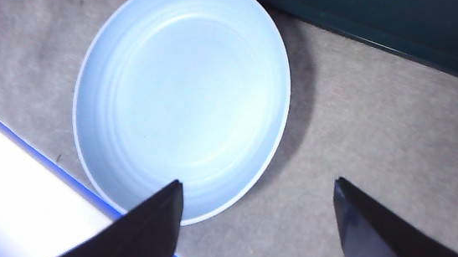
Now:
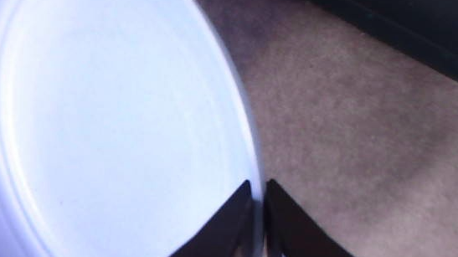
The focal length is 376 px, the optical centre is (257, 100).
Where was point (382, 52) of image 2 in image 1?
[336, 41]
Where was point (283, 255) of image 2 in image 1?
on the gripper
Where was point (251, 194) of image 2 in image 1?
on the gripper
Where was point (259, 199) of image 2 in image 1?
on the gripper
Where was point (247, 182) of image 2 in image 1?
on the gripper
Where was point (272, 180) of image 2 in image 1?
on the gripper
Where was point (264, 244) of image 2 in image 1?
on the gripper
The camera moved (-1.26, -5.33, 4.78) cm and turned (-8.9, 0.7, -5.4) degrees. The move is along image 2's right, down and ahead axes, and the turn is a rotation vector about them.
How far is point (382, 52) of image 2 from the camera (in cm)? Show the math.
Match in image 1: (336, 41)
Lens distortion: small
Without the rotation = (336, 41) rotated by (8.9, -0.7, 5.4) degrees = (342, -13)
Parallax in y = -13 - 52 = -65 px
Pixels from centre = -13 - 100 = -113 px
Depth = (focal length * move down - pixels from centre * move ahead) / parallax = (376 * (-5.33) - (-113) * 4.78) / (-65) = (-2004.08 - (-540.14)) / (-65) = -1463.94 / (-65) = 22.5 cm
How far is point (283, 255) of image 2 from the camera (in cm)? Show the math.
Match in image 1: it moves with the camera, so can't triangulate
Depth by eye ~ 8.3 cm
